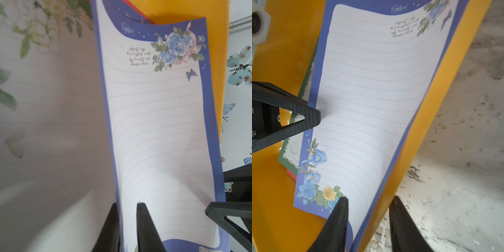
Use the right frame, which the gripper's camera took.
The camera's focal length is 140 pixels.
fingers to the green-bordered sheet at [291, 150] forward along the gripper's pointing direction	12.8 centimetres.
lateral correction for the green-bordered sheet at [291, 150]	Left.
